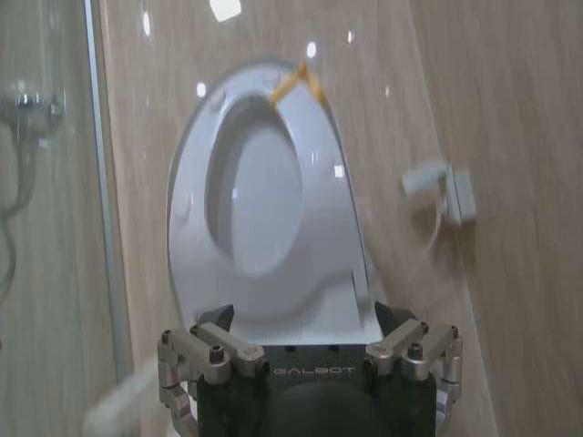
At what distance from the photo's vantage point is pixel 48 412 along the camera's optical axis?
2.530 ft

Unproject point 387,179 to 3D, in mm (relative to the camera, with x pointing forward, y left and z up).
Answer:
(835, -266, 92)

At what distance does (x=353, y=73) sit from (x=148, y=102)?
0.699 meters

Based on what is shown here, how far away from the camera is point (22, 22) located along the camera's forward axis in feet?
3.559

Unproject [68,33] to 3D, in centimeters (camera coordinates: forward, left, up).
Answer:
(105.1, 81.0, 51.2)

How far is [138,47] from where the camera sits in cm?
103.0

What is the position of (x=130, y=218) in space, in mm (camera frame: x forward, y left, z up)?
(989, 551, 10)

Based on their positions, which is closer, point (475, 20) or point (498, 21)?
point (498, 21)

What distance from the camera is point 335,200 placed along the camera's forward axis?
1.692ft

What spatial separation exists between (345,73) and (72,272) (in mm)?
998

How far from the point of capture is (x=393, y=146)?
847mm

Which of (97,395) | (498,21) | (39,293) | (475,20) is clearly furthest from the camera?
(39,293)

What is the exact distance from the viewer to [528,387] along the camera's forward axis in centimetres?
58.1

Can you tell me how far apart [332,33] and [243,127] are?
45.2 cm

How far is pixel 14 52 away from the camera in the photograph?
42.57 inches

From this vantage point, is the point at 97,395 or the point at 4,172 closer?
the point at 97,395

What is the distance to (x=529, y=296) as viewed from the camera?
53.0 centimetres

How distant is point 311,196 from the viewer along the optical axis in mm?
530

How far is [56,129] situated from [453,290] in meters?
1.338

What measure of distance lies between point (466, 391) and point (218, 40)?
1065 millimetres

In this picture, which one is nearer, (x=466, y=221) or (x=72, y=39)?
(x=466, y=221)

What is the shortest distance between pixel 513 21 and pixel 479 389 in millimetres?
604

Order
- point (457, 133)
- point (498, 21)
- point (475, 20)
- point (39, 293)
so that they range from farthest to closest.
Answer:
point (39, 293) > point (457, 133) > point (475, 20) > point (498, 21)
